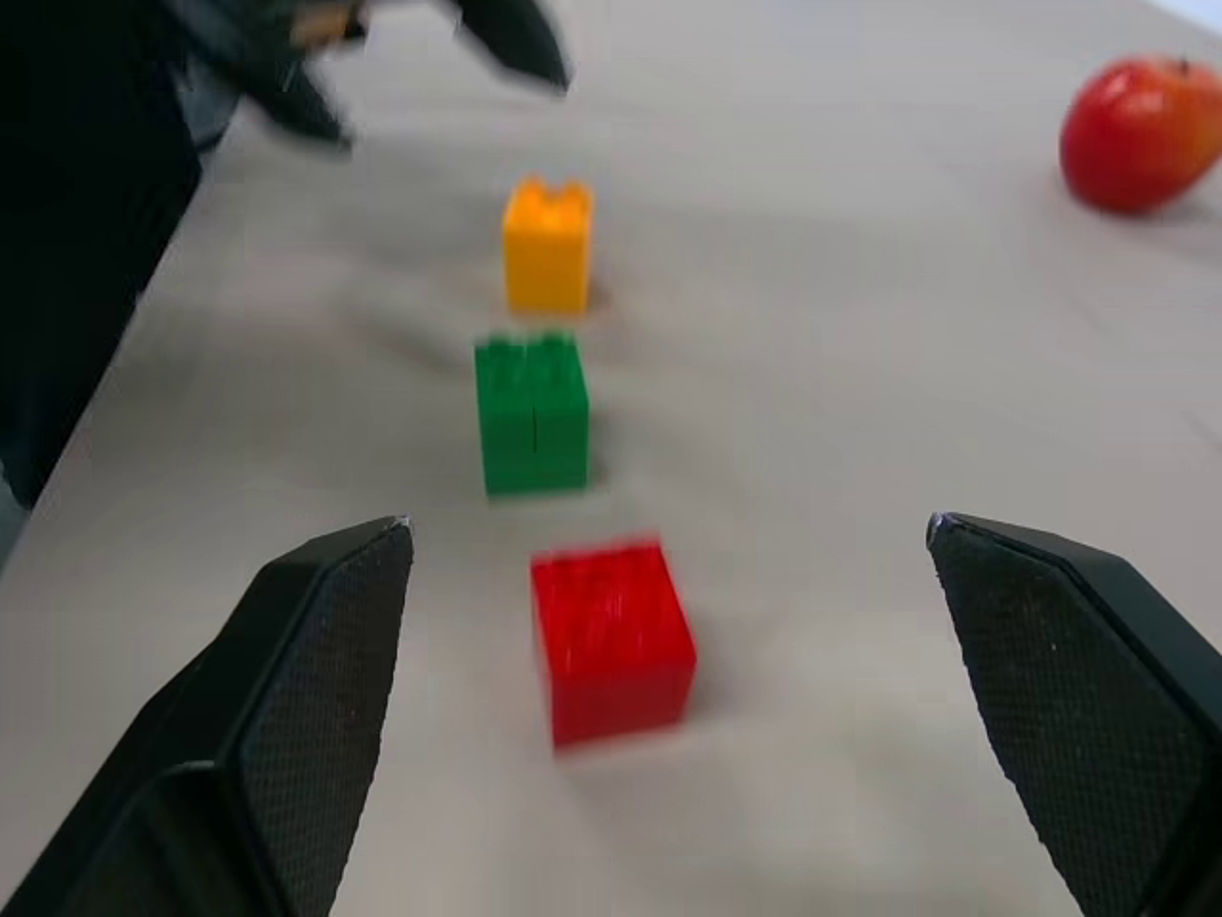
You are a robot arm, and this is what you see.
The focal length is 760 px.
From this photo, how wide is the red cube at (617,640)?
roughly 1.2 inches
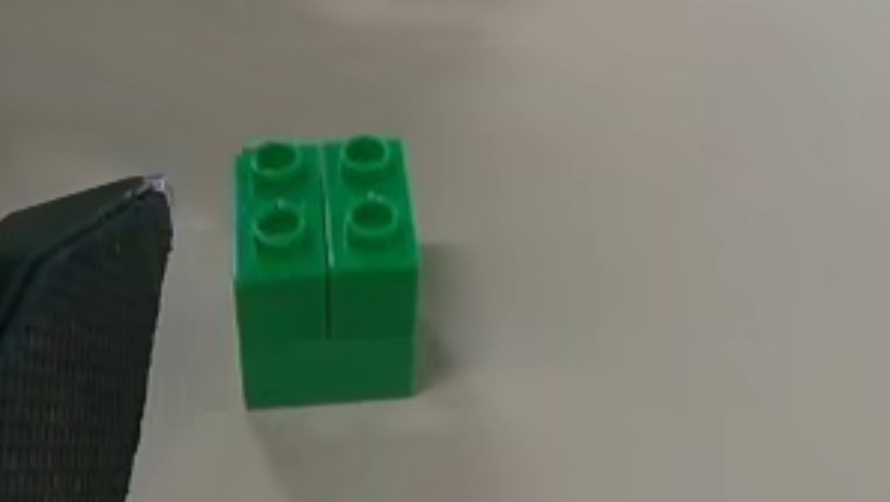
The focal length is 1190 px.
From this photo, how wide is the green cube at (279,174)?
roughly 0.6 inches
